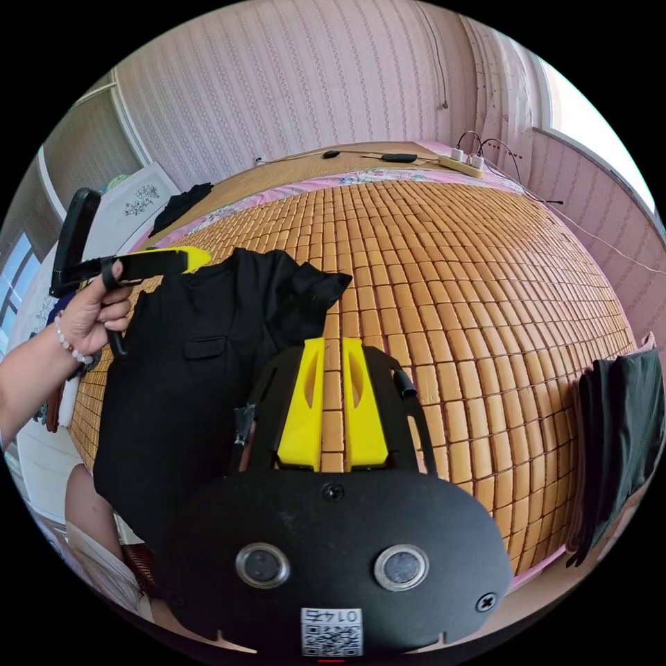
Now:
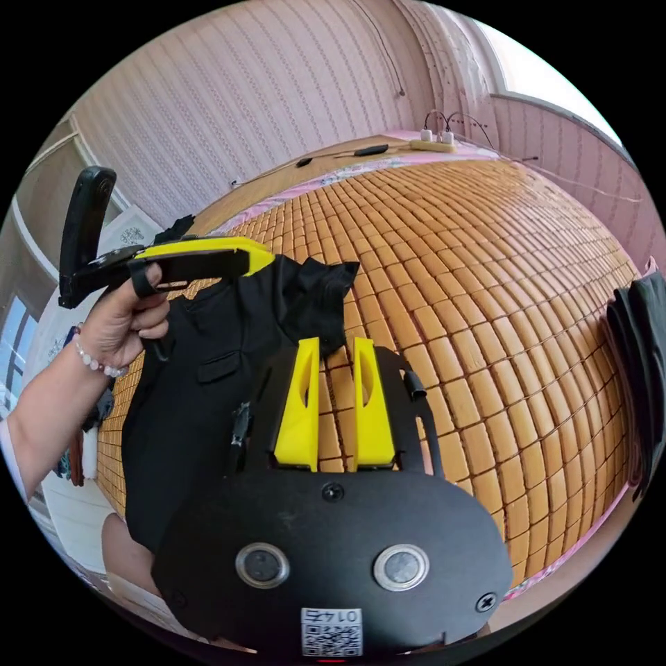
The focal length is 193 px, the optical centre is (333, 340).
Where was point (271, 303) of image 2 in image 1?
[263, 298]
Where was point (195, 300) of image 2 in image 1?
[196, 275]
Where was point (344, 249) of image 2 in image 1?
[342, 259]
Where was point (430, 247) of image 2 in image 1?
[423, 275]
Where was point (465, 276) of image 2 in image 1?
[447, 312]
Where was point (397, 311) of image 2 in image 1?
[373, 332]
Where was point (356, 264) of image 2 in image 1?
[348, 277]
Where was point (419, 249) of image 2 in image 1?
[412, 275]
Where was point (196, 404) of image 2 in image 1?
[180, 377]
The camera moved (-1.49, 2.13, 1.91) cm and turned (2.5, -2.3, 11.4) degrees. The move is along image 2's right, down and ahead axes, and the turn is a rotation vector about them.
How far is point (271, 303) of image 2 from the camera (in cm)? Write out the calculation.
Same point in image 1: (263, 298)
Lens distortion: small
With the camera's turn undone = (263, 298) rotated by (-2.5, 2.3, -11.4) degrees = (266, 321)
Disparity in y = 321 - 303 = 18 px
Pixels from centre = 321 - 340 = -19 px
Depth = (focal length * move down - pixels from centre * move ahead) / disparity = (193 * 2.13 - (-19) * 1.91) / 18 = (411.09 - (-36.29)) / 18 = 447.38 / 18 = 24.9 cm
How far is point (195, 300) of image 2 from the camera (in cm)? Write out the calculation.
Same point in image 1: (196, 275)
Lens distortion: too large to triangulate
Depth by eye ≈ 33.5 cm
